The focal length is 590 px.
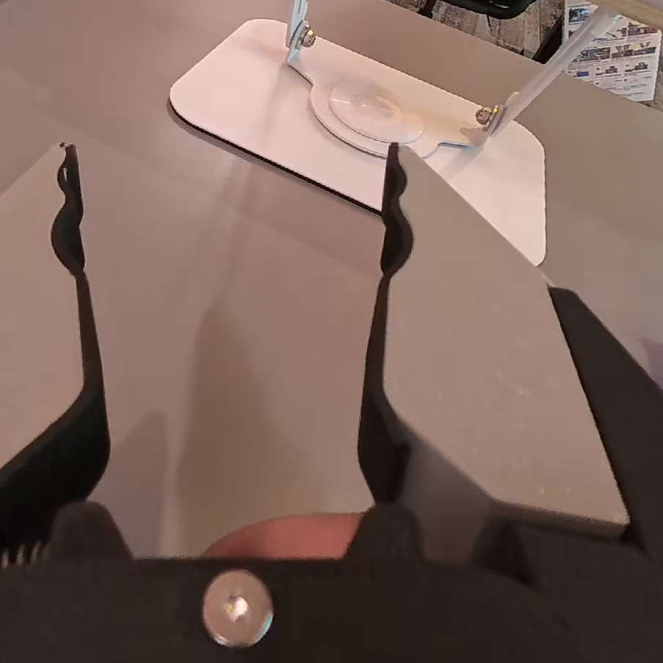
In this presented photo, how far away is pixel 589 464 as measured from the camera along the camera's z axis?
0.248 ft

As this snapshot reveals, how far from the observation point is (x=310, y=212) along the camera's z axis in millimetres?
295

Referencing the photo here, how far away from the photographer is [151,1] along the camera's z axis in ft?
1.217

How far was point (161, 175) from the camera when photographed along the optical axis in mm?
273

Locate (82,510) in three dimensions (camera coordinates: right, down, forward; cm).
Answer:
(-2.6, 1.7, 6.2)

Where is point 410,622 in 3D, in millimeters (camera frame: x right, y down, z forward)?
(5, 23, 57)

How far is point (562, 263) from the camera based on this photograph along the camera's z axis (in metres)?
0.345

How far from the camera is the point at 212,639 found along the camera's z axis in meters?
0.054

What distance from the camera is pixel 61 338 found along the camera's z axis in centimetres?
7.7

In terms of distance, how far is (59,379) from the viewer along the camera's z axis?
72 mm

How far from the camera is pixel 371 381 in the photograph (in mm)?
80
